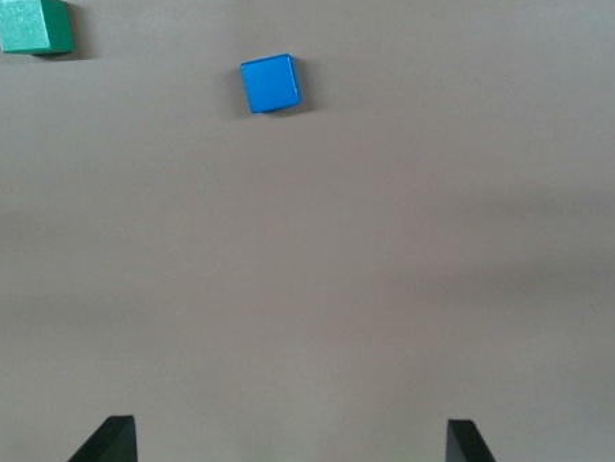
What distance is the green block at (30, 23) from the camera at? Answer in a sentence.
The green block at (30, 23) sits 513 mm from the camera.
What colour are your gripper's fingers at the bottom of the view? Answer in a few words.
Black or very dark
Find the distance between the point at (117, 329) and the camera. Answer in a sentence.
Seen from the camera, the point at (117, 329) lies at a depth of 659 mm.
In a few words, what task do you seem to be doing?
Probably picking up or moving blocks
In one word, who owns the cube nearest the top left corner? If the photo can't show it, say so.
Unknown
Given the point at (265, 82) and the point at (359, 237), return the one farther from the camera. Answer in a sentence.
Between the point at (265, 82) and the point at (359, 237), the greater distance from the camera belongs to the point at (359, 237).
